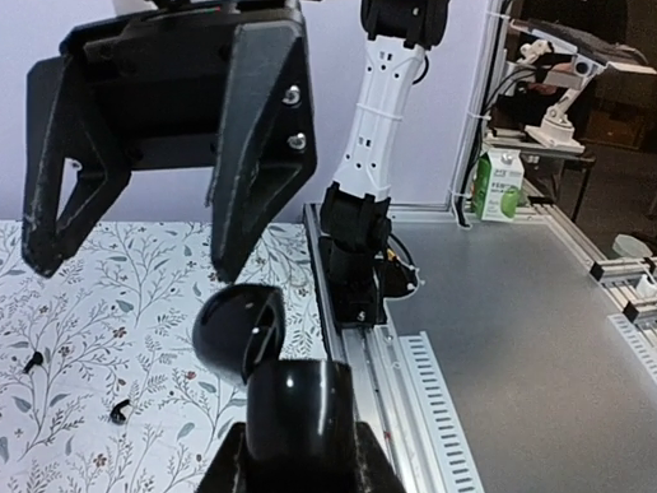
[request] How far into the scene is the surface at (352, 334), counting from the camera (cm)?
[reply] Depth: 54.3 cm.
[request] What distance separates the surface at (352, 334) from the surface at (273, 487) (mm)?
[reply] Roughly 481 mm.
